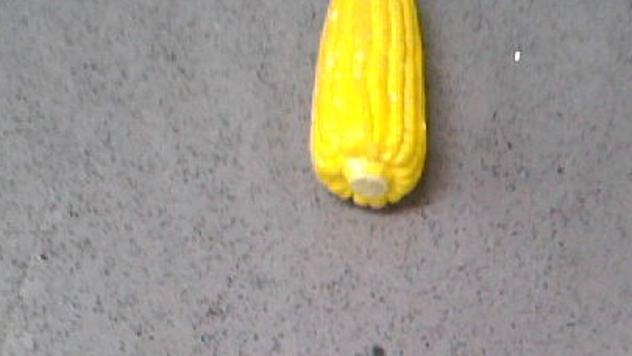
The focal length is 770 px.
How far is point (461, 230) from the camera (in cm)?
33.8
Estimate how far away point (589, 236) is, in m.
0.33
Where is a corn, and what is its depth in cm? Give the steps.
Position in the image: (369, 102)
Opposite edges: (317, 71), (422, 71)
Apparent size = 422 − 317 = 105 px
Physical size ≈ 4.7 cm
Distance = focal length × physical size ÷ apparent size = 770 × 4.7 ÷ 105 = 34.5 cm
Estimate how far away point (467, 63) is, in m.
0.40
